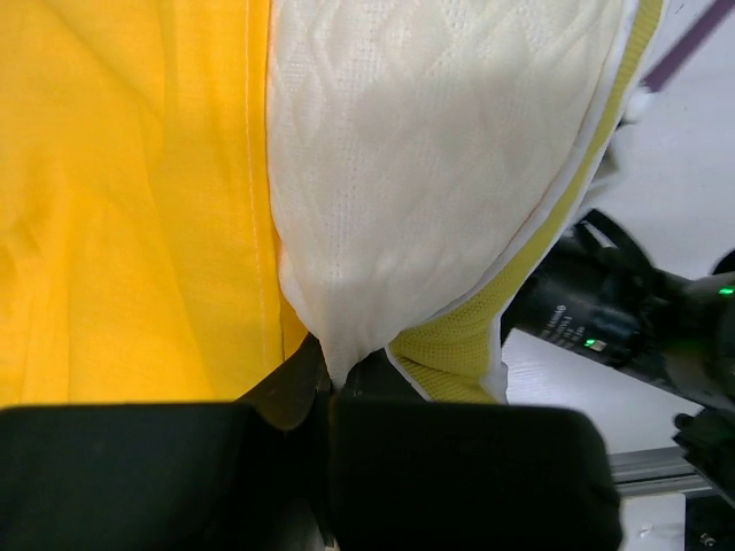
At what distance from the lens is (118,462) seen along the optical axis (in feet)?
0.101

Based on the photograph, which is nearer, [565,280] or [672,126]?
[565,280]

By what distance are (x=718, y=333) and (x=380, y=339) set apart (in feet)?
0.410

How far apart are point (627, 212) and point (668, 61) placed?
5.14 inches

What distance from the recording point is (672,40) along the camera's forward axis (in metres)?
0.374

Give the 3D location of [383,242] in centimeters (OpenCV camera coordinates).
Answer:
(0.5, -0.8, 11.0)

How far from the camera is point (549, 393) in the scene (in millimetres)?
415

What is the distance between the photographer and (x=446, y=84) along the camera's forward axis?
101 mm

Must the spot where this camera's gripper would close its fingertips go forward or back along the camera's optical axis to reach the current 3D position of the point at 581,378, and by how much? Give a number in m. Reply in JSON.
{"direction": "forward", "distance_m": 0.265}

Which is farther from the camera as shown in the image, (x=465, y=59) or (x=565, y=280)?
(x=565, y=280)

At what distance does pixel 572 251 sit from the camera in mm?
223

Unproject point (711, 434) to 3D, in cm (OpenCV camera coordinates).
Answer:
(16.4, 7.4, 20.8)

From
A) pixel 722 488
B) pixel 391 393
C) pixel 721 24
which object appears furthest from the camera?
pixel 721 24

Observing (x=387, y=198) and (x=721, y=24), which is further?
(x=721, y=24)

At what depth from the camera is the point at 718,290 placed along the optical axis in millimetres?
164

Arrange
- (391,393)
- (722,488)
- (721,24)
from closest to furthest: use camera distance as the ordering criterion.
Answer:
(391,393)
(722,488)
(721,24)

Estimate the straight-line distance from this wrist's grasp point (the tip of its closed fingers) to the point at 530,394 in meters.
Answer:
0.324

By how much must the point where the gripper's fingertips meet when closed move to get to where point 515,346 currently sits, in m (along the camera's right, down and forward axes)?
(0.144, 0.046, 0.259)

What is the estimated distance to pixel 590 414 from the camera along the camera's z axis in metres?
0.419

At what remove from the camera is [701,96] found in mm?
381

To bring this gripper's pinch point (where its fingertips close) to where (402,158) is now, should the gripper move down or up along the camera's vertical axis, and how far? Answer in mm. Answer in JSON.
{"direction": "up", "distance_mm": 45}

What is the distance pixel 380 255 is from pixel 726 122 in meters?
0.435

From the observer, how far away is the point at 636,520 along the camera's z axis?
0.093 feet

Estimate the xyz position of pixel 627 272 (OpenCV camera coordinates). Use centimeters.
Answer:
(12.7, -0.2, 21.4)

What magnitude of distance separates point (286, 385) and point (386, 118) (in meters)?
0.063

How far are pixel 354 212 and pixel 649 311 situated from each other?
168 millimetres

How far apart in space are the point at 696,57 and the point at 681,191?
0.365 feet
